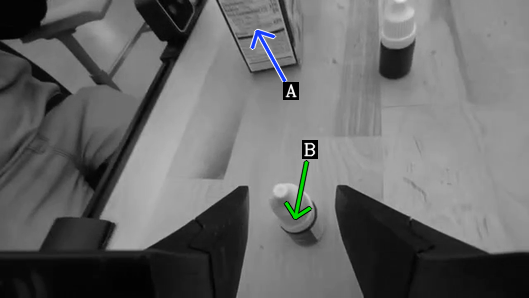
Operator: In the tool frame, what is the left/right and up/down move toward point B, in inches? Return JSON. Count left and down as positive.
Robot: {"left_in": -0.1, "down_in": 0.3}
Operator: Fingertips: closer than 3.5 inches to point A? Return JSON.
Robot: {"result": false}
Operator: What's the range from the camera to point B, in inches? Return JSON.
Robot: {"result_in": 4.3}
